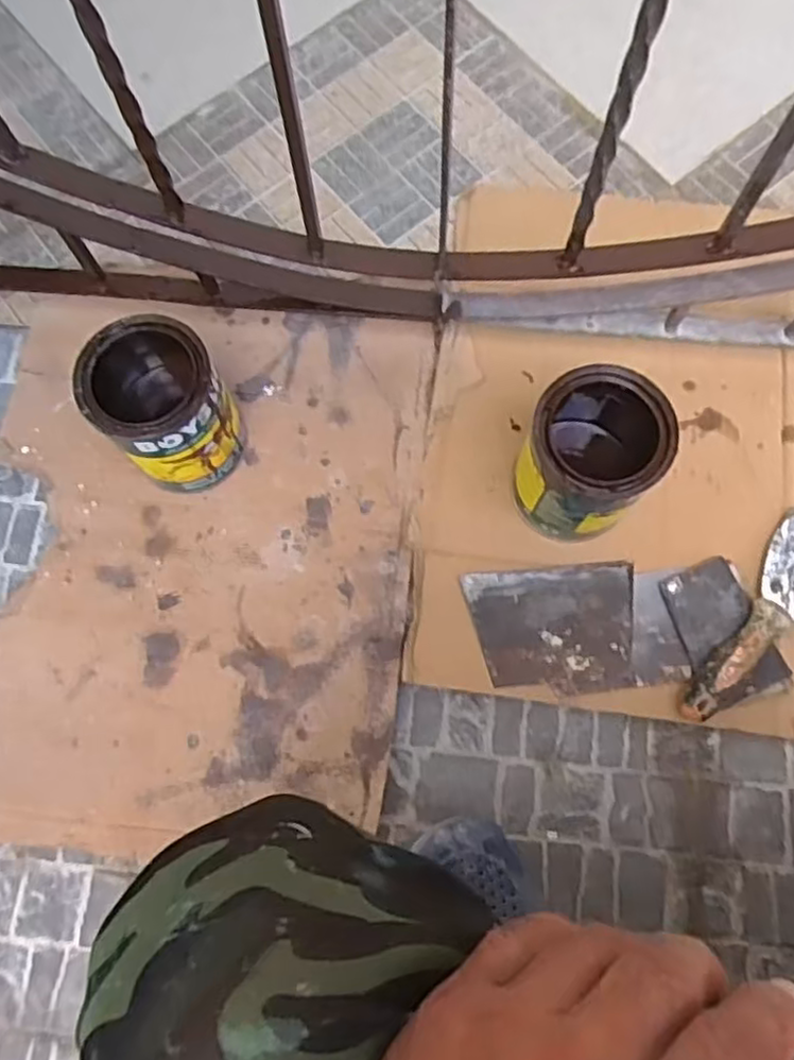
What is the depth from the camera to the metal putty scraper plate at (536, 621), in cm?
62.4
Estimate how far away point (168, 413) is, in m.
0.576
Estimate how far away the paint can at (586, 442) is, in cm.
59.6
